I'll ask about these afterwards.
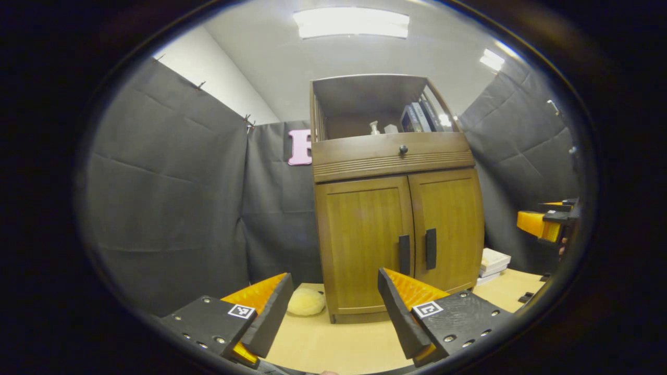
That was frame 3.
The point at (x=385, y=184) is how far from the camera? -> Around 415 mm.
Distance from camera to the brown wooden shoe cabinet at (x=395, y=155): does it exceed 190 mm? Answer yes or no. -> Yes.
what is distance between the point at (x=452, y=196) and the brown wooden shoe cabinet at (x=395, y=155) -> Straight line: 202 mm.
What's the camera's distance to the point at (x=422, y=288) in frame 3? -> It's 100 mm away.
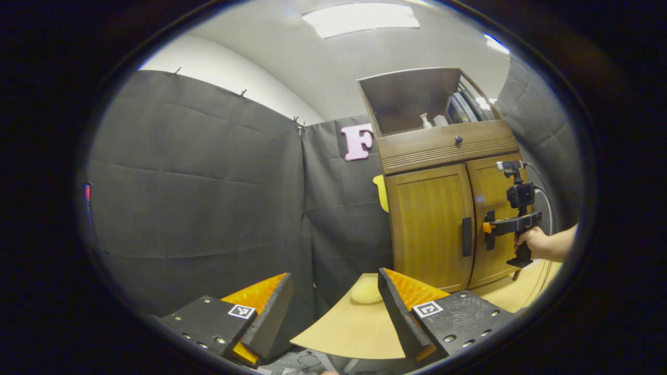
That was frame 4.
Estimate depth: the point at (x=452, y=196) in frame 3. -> About 365 mm.
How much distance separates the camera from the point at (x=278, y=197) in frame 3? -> It's 982 mm away.
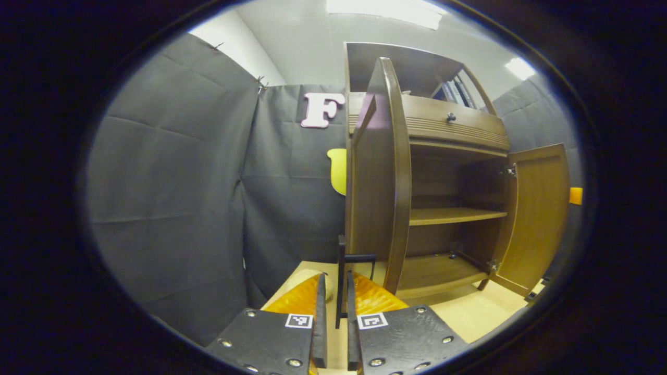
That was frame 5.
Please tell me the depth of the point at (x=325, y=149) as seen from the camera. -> About 771 mm.
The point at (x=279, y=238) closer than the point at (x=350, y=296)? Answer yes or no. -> No.
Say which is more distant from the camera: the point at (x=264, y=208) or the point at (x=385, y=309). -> Farther: the point at (x=264, y=208)
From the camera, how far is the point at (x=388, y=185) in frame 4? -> Looks like 454 mm.
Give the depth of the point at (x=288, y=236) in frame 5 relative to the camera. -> About 771 mm.
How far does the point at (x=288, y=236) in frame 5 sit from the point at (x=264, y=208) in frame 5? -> Looks like 194 mm.
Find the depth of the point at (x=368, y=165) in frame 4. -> That's 1043 mm.
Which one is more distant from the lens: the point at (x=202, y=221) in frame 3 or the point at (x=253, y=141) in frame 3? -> My answer is the point at (x=253, y=141) in frame 3.
